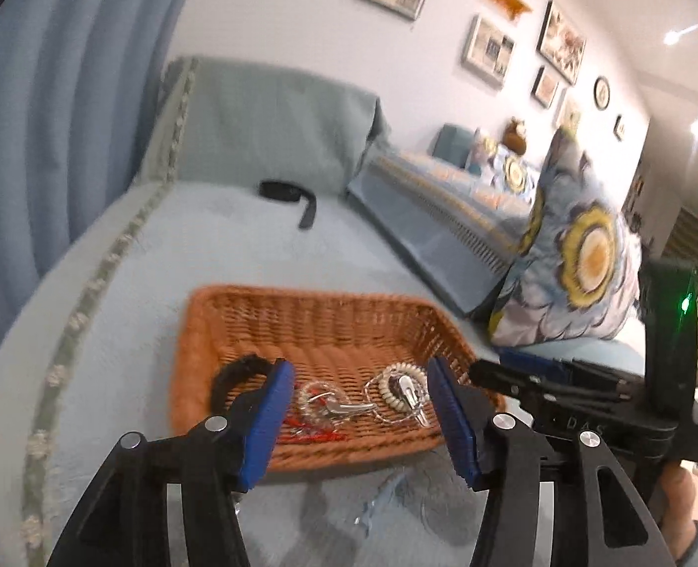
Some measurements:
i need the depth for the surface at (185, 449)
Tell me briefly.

Estimated at 2.4 in.

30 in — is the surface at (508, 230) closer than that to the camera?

Yes

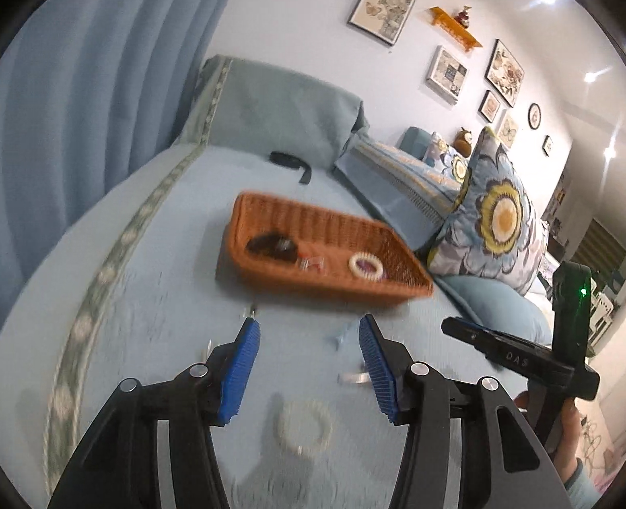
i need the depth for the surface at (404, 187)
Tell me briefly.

Estimated at 28.8 in.

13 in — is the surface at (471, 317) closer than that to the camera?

No

